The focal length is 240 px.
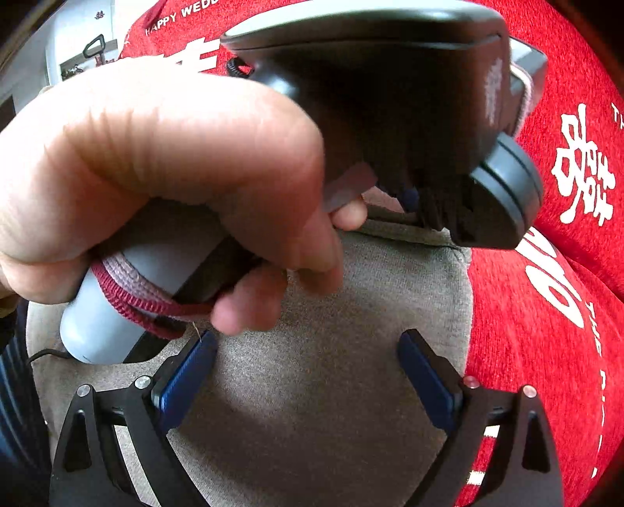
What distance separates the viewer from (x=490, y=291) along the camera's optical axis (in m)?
0.144

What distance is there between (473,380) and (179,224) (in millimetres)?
105

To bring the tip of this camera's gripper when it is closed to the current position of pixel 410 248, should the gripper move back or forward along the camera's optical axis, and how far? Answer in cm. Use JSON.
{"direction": "forward", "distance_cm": 3.1}

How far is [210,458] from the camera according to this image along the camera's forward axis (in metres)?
0.075

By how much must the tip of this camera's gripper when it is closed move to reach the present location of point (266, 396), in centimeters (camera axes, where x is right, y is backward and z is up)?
(-1.9, 3.2, -2.3)

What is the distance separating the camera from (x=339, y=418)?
90 mm

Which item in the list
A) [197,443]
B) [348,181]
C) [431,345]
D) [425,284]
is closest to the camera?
[348,181]

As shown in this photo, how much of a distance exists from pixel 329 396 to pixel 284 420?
2.3cm

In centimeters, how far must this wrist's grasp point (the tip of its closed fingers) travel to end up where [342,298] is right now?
2.7

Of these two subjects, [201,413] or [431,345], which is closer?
[201,413]

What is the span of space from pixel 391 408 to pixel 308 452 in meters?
0.042

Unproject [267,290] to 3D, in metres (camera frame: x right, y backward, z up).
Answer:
(-0.011, -0.070, -0.007)

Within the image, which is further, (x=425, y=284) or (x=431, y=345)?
(x=425, y=284)

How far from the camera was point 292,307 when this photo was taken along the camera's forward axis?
0.420ft

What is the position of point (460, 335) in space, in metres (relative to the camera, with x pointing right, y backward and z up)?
(0.086, -0.110, -0.039)

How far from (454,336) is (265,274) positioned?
110 millimetres

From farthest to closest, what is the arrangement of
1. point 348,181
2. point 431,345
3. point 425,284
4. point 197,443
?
point 425,284 > point 431,345 > point 197,443 > point 348,181

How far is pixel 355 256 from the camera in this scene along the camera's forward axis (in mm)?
154

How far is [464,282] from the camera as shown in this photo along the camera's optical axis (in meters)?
0.129

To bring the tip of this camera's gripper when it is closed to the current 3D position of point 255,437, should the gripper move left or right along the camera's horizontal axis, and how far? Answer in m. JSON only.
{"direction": "left", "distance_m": 0.023}

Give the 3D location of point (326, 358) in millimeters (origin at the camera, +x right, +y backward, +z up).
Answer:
(10, -109, -44)

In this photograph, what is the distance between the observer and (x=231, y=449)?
0.260ft

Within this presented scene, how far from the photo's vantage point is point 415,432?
0.083 meters

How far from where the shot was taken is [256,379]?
0.334 feet

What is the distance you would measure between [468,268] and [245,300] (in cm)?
17.4

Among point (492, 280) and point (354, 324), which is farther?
point (492, 280)

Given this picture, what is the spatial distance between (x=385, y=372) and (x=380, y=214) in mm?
109
